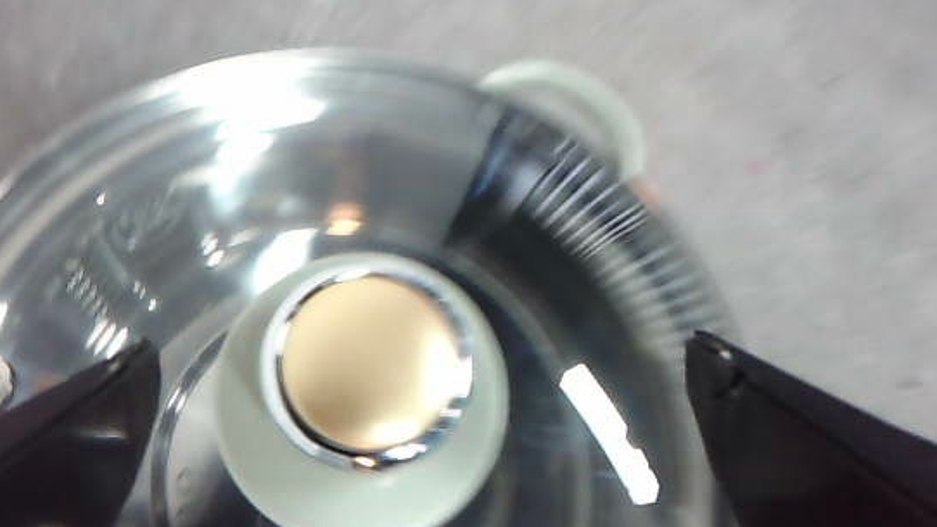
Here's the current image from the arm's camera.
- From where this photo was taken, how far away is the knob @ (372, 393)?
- approximately 168 millimetres
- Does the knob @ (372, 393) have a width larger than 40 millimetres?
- yes
